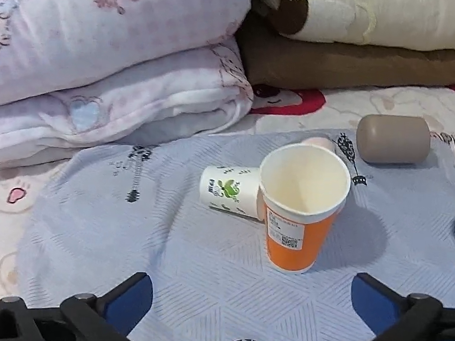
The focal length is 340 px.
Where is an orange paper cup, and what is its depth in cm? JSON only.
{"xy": [303, 179], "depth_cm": 32.6}
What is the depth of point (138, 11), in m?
0.382
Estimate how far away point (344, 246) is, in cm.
40.7
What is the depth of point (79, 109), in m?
0.485
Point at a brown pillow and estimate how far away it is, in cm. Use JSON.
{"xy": [278, 61], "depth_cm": 60.6}
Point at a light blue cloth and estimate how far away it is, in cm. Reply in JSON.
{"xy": [222, 307], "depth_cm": 35.4}
